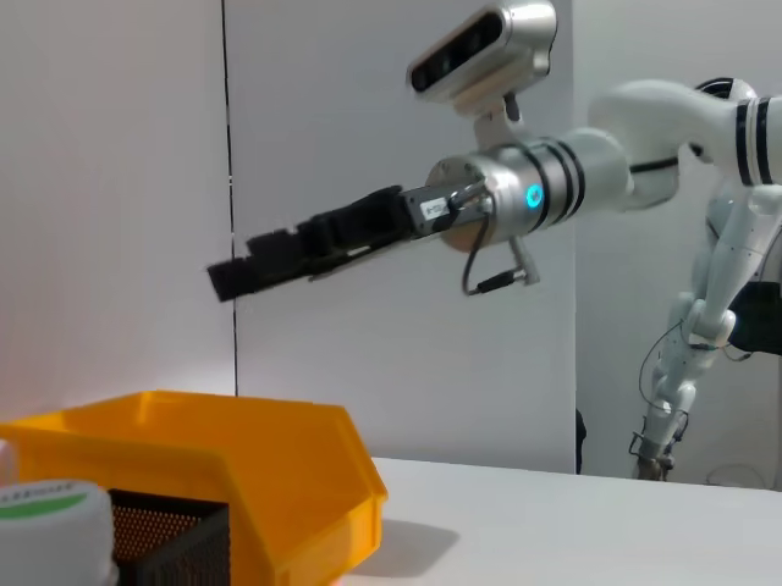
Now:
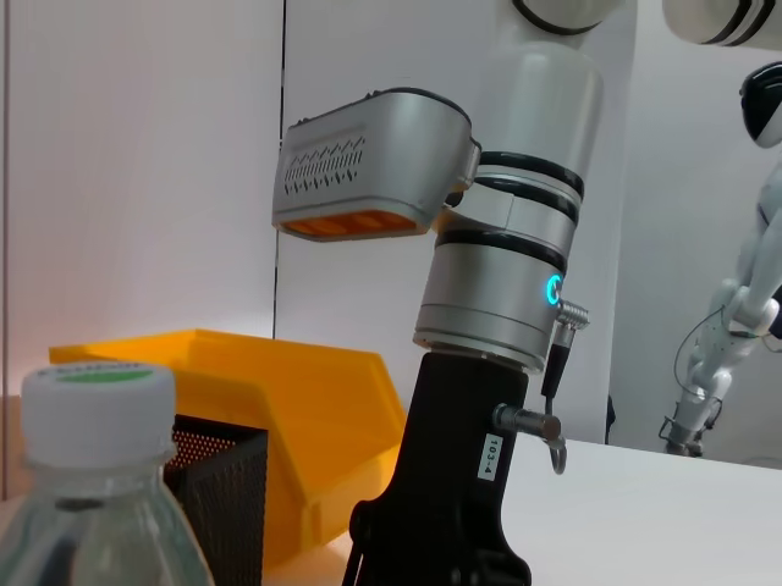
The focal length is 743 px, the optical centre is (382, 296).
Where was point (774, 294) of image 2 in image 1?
[729, 306]
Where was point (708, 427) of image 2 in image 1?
[677, 440]
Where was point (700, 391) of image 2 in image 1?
[666, 405]
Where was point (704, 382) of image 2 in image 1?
[669, 396]
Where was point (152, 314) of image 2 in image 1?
[106, 376]
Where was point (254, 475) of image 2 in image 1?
[216, 553]
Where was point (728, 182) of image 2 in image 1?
[676, 197]
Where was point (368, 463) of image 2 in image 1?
[337, 523]
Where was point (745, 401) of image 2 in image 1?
[711, 410]
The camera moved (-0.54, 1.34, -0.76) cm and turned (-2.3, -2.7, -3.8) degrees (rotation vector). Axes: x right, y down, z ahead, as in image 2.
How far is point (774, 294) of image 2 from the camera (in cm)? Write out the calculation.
In image 1: (729, 306)
Lens distortion: small
With the camera's turn undone = (729, 306) rotated by (2.3, 2.7, 3.8) degrees = (772, 301)
Parallax in y = 301 − 294 = 7 px, too small to triangulate
Estimated depth ≈ 180.8 cm
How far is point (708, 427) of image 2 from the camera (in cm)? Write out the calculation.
In image 1: (677, 440)
Lens distortion: small
With the camera's turn undone = (677, 440) rotated by (2.3, 2.7, 3.8) degrees = (706, 432)
Parallax in y = 432 − 427 = 5 px, too small to triangulate
Estimated depth ≈ 187.4 cm
